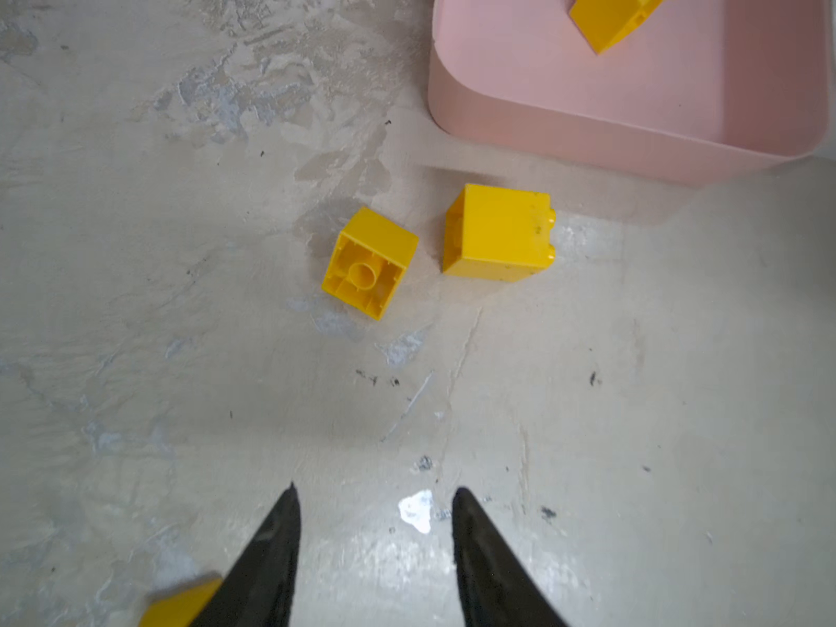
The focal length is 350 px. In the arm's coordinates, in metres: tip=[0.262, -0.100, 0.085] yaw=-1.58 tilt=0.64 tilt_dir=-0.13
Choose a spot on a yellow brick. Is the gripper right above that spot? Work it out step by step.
Yellow brick: at (370, 263)
Spot straight below the gripper: (359, 445)
Error right in the picture: about 0.003 m
Error up in the picture: about 0.076 m
Picture right, in the arm's axes = (cos(yaw), sin(yaw)) = (cos(-1.58), sin(-1.58)) = (-0.009, -1.000)
Picture up, in the arm's axes = (-sin(yaw), cos(yaw)) = (1.000, -0.009)
Move = error right * picture right + error up * picture up = 0.003 * (-0.009, -1.000) + 0.076 * (1.000, -0.009) = (0.076, -0.004) m
Target = tip + move = (0.262, -0.100) + (0.076, -0.004) = (0.338, -0.104) m
Length of the move = sqrt(0.076^2 + (-0.004)^2) = 0.076 m
Lined up (within 0.02 m)? 0.076 >= 0.02, so no
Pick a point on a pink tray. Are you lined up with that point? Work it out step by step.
Pink tray: at (599, 147)
Spot straight below the gripper: (359, 445)
Error right in the picture: about 0.115 m
Error up in the picture: about 0.131 m
Picture right, in the arm's axes = (cos(yaw), sin(yaw)) = (cos(-1.58), sin(-1.58)) = (-0.009, -1.000)
Picture up, in the arm's axes = (-sin(yaw), cos(yaw)) = (1.000, -0.009)
Move = error right * picture right + error up * picture up = 0.115 * (-0.009, -1.000) + 0.131 * (1.000, -0.009) = (0.130, -0.116) m
Target = tip + move = (0.262, -0.100) + (0.130, -0.116) = (0.392, -0.216) m
Length of the move = sqrt(0.130^2 + (-0.116)^2) = 0.174 m
Lined up (within 0.02 m)? 0.174 >= 0.02, so no
